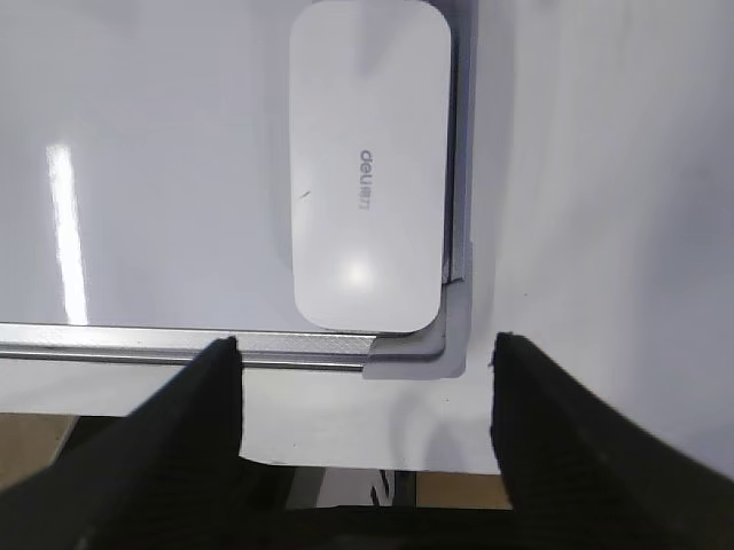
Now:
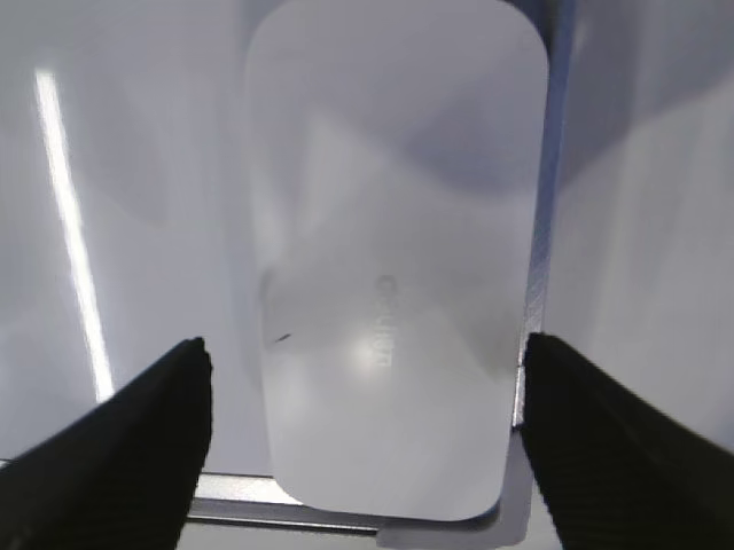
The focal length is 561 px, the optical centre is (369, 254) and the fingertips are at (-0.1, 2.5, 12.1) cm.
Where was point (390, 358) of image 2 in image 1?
[369, 202]
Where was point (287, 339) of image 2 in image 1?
[307, 195]
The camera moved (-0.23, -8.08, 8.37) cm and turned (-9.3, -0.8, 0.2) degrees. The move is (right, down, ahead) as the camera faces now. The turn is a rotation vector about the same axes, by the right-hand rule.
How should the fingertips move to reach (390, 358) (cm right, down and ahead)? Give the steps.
Same point in image 1: (369, 202)
Lens distortion: small
With the camera's turn undone = (369, 202) rotated by (9.3, 0.8, -0.2) degrees = (377, 108)
Disparity in y = 108 - 358 = -250 px
Pixels from centre = 108 - 254 = -146 px
Depth = (focal length * move down - pixels from centre * move ahead) / disparity = (561 * (-8.08) - (-146) * 8.37) / (-250) = (-4532.88 - (-1222.02)) / (-250) = -3310.86 / (-250) = 13.2 cm
Right of the camera = (x - centre x) * depth / focal length = (390 - 369) * 13.2 / 561 = 0.5 cm
Down from the camera = (y - centre y) * depth / focal length = (358 - 254) * 13.2 / 561 = 2.4 cm
Offset = (right, down, depth) - fingertips = (0.5, 2.4, 13.2) - (-0.1, 2.5, 12.1) = (0.6, -0.1, 1.1) cm
Would the fingertips close on that exact spot? maybe
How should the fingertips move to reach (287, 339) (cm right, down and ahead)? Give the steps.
Same point in image 1: (307, 195)
Lens distortion: small
With the camera's turn undone = (307, 195) rotated by (9.3, 0.8, -0.2) degrees = (313, 101)
Disparity in y = 101 - 339 = -238 px
Pixels from centre = 101 - 254 = -153 px
Depth = (focal length * move down - pixels from centre * move ahead) / disparity = (561 * (-8.08) - (-153) * 8.37) / (-238) = (-4532.88 - (-1280.61)) / (-238) = -3252.27 / (-238) = 13.7 cm
Right of the camera = (x - centre x) * depth / focal length = (287 - 369) * 13.7 / 561 = -2.0 cm
Down from the camera = (y - centre y) * depth / focal length = (339 - 254) * 13.7 / 561 = 2.1 cm
Offset = (right, down, depth) - fingertips = (-2.0, 2.1, 13.7) - (-0.1, 2.5, 12.1) = (-1.9, -0.4, 1.6) cm
Would the fingertips close on that exact spot? no
